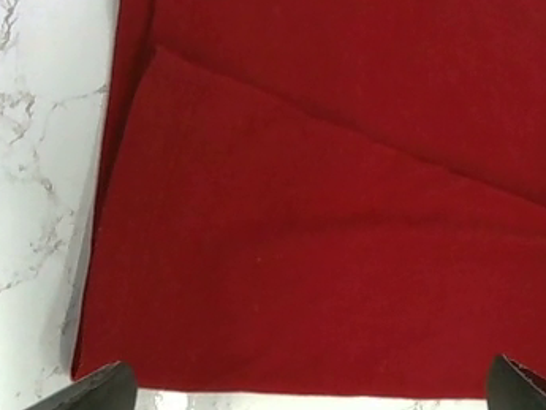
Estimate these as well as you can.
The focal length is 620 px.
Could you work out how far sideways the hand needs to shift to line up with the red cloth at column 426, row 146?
6.3 cm to the right
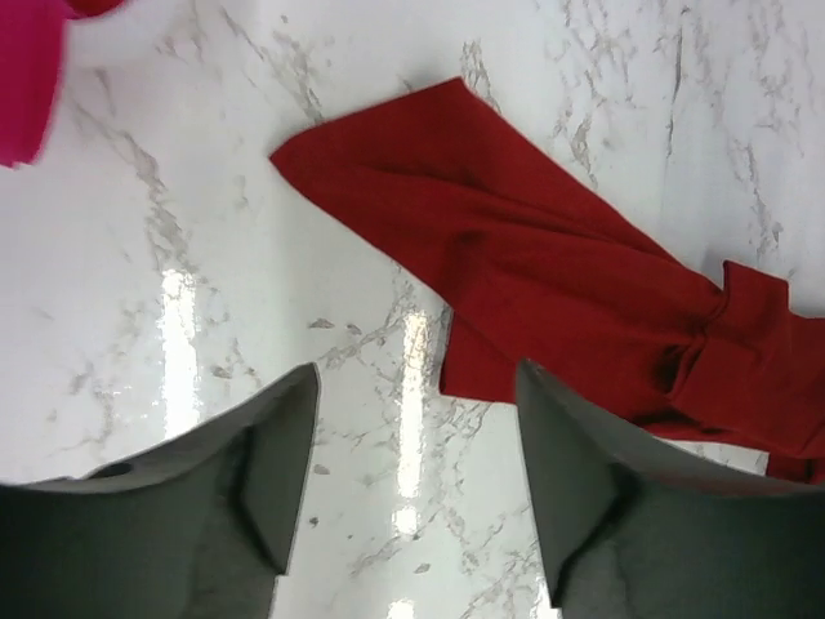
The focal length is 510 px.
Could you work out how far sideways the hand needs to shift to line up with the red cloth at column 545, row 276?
8.0 cm to the right
